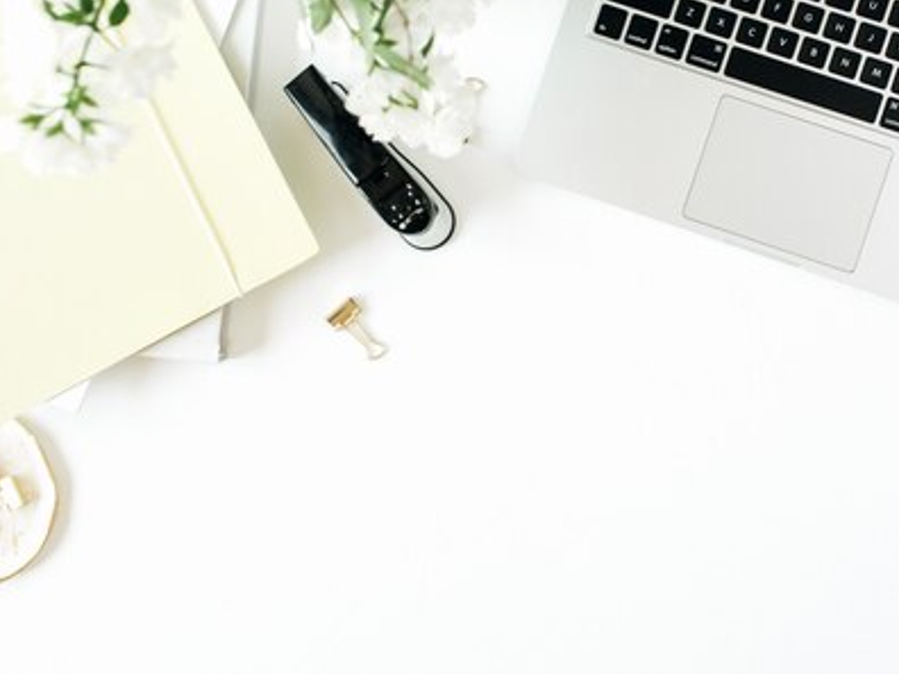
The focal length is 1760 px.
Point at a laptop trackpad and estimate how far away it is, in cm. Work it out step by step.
Pixel: (788, 184)
Opposite edges: (702, 155), (872, 209)
Size in pixels = sqrt((872 - 702)**2 + (209 - 155)**2) = 178 px
Physical size ~ 10.4 cm
Distance = focal length * physical size / size in pixels = 1760 * 10.4 / 178 = 102.8 cm
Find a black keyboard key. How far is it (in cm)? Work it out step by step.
Pixel: (804, 85)
Opposite edges: (727, 62), (879, 107)
Size in pixels = sqrt((879 - 727)**2 + (107 - 62)**2) = 159 px
Physical size ~ 9.2 cm
Distance = focal length * physical size / size in pixels = 1760 * 9.2 / 159 = 101.8 cm
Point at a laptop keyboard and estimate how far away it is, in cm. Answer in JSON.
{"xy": [857, 30], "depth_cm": 101.7}
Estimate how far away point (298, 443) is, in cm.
104.5
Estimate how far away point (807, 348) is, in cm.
104.2
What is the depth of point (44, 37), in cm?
72.0
